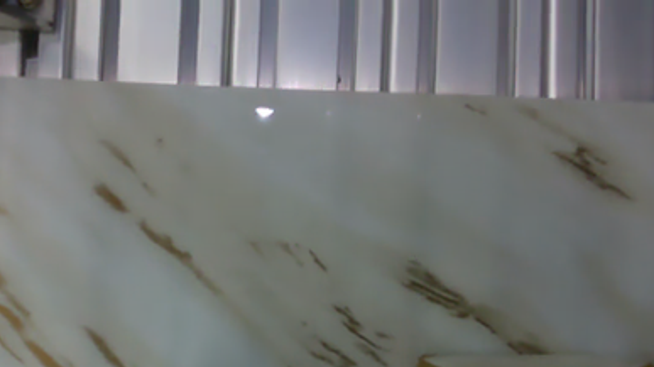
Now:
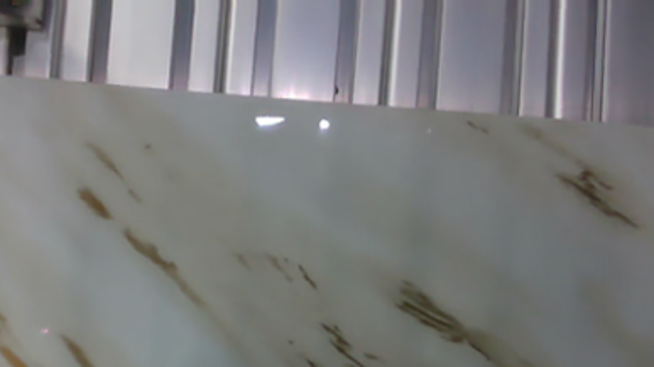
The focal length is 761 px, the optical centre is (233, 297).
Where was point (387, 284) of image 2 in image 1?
[394, 265]
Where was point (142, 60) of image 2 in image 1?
[151, 57]
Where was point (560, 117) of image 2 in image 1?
[554, 96]
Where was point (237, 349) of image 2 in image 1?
[253, 332]
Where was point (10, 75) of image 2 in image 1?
[24, 76]
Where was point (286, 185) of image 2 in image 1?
[294, 173]
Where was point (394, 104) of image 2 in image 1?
[395, 90]
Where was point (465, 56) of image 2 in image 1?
[461, 42]
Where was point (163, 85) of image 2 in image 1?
[172, 81]
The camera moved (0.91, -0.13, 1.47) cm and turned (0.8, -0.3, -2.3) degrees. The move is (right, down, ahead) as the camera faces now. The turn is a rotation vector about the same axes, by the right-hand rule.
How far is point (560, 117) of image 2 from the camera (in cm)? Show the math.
Same point in image 1: (554, 96)
Lens distortion: small
Without the rotation = (554, 96) rotated by (-0.8, 0.3, 2.3) degrees = (565, 120)
Disparity in x = 565 - 560 = 5 px, too small to triangulate
Depth ≈ 37.0 cm
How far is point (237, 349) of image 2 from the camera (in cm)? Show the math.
Same point in image 1: (253, 332)
Lens distortion: small
Without the rotation = (253, 332) rotated by (-0.8, 0.3, 2.3) degrees = (255, 344)
Disparity in x = 255 - 237 = 18 px
Pixels from centre = 255 - 233 = 22 px
Depth = (focal length · move right - pixels from centre · move ahead) / disparity = (761 · 0.91 - 22 · 1.47) / 18 = (692.51 - 32.34) / 18 = 660.17 / 18 = 36.7 cm
